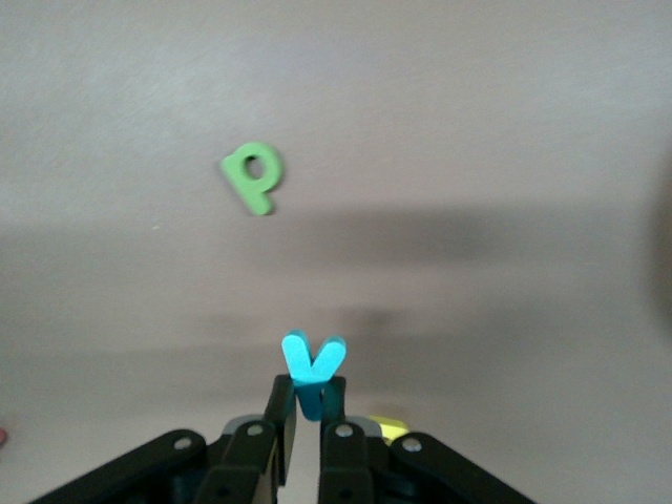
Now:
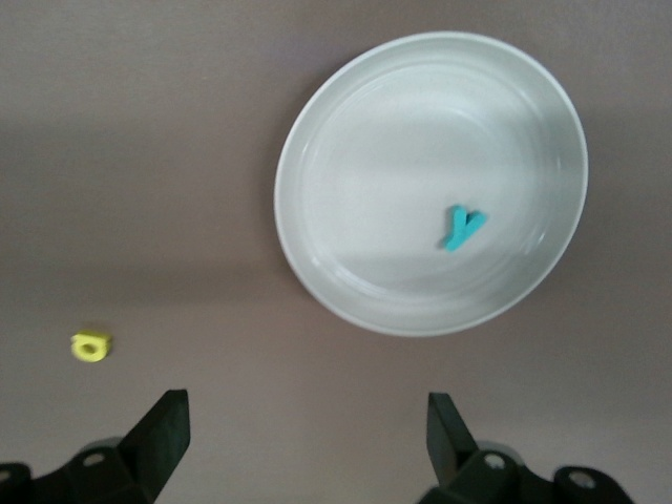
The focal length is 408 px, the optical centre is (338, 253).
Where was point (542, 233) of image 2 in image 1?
out of view
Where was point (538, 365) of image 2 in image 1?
out of view
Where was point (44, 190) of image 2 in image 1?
[379, 217]
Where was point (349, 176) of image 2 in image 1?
out of view
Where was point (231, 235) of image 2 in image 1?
[607, 274]
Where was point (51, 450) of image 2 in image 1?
out of view
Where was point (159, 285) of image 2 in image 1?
[496, 346]
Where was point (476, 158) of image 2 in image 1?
out of view
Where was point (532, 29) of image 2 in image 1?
out of view
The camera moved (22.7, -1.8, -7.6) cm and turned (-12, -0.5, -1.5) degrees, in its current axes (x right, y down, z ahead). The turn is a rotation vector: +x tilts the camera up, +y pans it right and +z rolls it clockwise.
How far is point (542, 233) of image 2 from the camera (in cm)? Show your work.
Match in image 1: out of view, so can't triangulate
Depth ≈ 27.8 cm
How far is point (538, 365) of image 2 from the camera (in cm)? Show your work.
Match in image 1: out of view, so can't triangulate
Depth ≈ 34.3 cm
